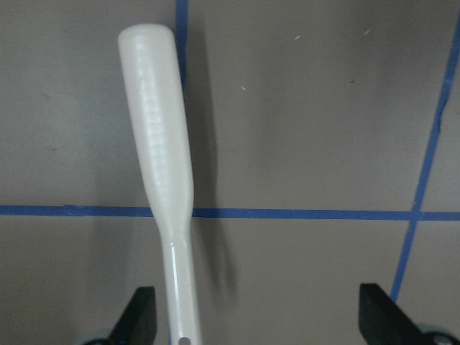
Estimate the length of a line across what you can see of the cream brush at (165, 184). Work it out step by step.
Actual size ≈ 3.7 cm
Edges: (144, 188), (192, 180)
Size in the image = √((192 - 144)² + (188 - 180)²) = 49 px
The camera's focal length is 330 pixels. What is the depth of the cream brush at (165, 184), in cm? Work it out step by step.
Depth = focal length · actual size / size in the image = 330 · 3.7 / 49 = 24.9 cm
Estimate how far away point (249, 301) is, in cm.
35.5
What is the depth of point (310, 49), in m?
0.29
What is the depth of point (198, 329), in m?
0.27
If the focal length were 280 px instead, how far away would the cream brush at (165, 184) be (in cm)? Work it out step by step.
Depth = focal length · actual size / size in the image = 280 · 3.7 / 49 = 21.1 cm
